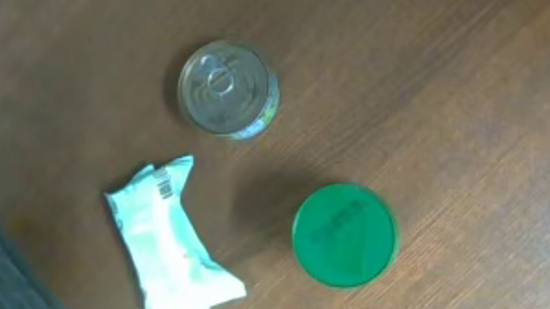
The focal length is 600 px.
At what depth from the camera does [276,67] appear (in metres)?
0.489

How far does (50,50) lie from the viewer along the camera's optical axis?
0.543 meters

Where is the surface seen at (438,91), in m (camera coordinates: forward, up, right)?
(0.456, 0.049, 0.125)

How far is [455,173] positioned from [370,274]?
121 millimetres

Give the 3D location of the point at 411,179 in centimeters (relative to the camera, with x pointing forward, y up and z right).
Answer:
(45.3, -1.9, 10.3)

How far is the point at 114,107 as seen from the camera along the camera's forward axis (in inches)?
20.48

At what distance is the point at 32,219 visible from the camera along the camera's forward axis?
1.729 ft

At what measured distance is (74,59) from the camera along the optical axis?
53.5 cm

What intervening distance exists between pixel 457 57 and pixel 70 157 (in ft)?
1.101

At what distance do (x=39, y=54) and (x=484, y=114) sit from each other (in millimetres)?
392

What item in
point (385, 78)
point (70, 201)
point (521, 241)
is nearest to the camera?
point (521, 241)

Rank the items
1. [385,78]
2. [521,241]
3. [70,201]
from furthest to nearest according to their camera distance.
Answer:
[70,201] → [385,78] → [521,241]

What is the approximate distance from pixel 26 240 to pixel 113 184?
0.096 m

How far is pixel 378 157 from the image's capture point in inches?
18.16

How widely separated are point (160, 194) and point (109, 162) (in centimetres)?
7.6

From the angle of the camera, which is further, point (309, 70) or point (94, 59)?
point (94, 59)

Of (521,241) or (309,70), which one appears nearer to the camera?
(521,241)

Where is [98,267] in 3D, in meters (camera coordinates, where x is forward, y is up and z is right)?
(0.507, -0.096, -0.150)

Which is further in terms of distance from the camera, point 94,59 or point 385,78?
point 94,59

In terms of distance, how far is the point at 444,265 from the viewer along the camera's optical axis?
441 mm

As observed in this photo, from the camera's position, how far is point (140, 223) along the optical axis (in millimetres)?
463

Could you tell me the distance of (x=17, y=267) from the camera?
0.495 metres

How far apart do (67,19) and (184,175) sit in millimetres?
196
